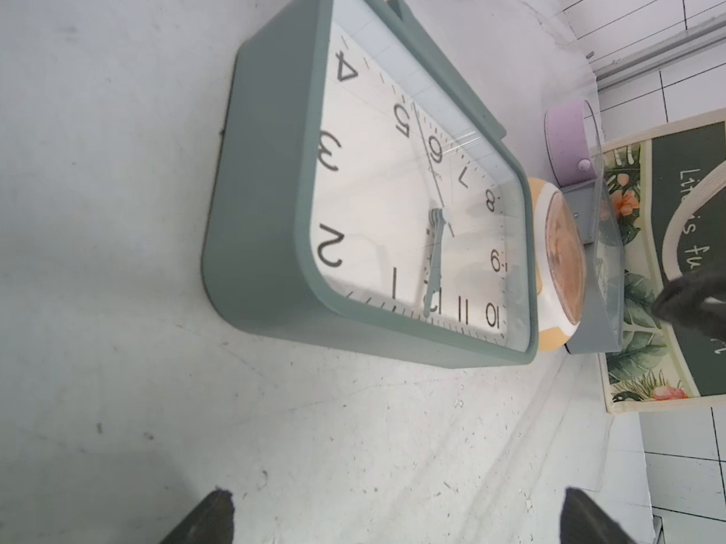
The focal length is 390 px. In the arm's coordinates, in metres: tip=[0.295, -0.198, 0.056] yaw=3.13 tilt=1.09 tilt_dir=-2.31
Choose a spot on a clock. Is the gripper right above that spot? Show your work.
Clock: at (414, 196)
Going straight down, the gripper lands at: (284, 483)
Gap right in the image ≈ 0.021 m
Gap up in the image ≈ 0.087 m
Image right, in the arm's axes = (cos(yaw), sin(yaw)) = (cos(3.13), sin(3.13)) = (-1.000, 0.012)
Image up, in the arm's axes = (-sin(yaw), cos(yaw)) = (-0.012, -1.000)
Move = gap right × image right + gap up × image up = 0.021 × (-1.000, 0.012) + 0.087 × (-0.012, -1.000) = (-0.022, -0.087) m
New position = tip + move = (0.295, -0.198) + (-0.022, -0.087) = (0.273, -0.285) m
Length of the move = √((-0.022)² + (-0.087)²) = 0.090 m
Lined up (within 0.02 m)? 0.090 ≥ 0.02, so no
